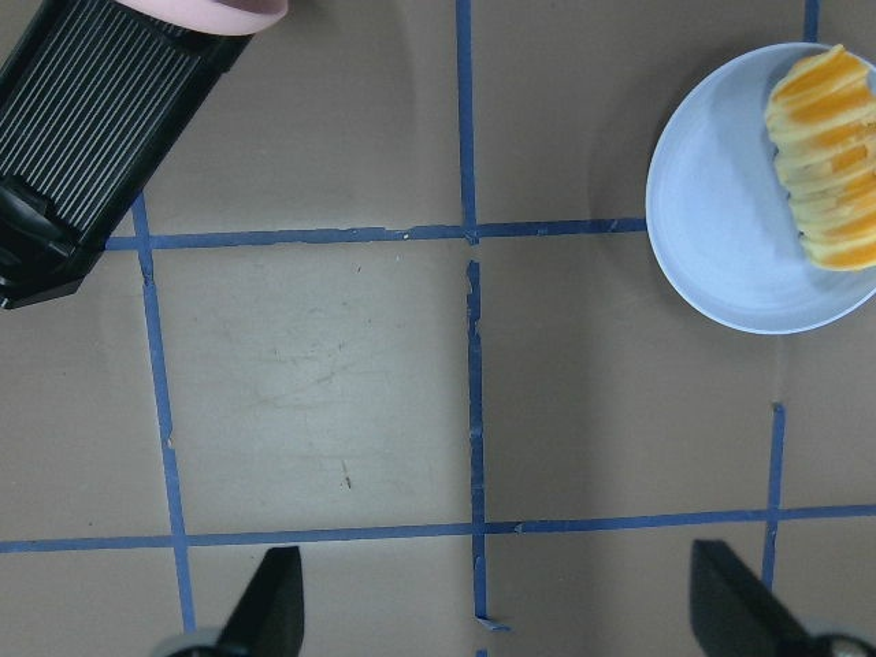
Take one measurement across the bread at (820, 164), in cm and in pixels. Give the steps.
True size ≈ 14.3 cm
Endpoints: (820, 54), (820, 267)
Size in the image = 267 - 54 = 213 px
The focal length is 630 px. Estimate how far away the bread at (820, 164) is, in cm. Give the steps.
Depth = focal length * true size / size in the image = 630 * 14.3 / 213 = 42.3 cm
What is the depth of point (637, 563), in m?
0.523
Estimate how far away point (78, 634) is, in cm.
52.3
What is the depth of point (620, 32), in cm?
44.1
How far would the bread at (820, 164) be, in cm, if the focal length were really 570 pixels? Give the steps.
Depth = focal length * true size / size in the image = 570 * 14.3 / 213 = 38.3 cm
